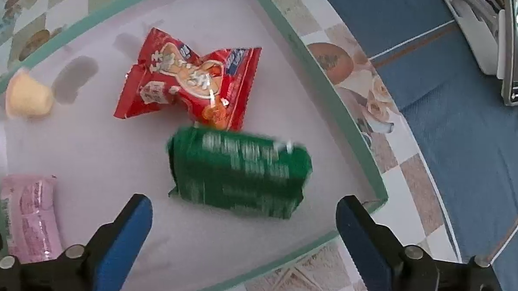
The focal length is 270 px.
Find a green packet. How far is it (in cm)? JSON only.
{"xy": [239, 172], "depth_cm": 13.5}
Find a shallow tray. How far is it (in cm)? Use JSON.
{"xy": [320, 77], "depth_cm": 16.6}
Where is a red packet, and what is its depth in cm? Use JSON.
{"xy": [190, 81], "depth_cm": 14.8}
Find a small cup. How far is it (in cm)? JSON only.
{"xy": [27, 96], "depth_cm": 17.5}
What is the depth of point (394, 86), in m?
0.19
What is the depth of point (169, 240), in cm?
16.1
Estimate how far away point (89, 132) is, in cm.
18.9
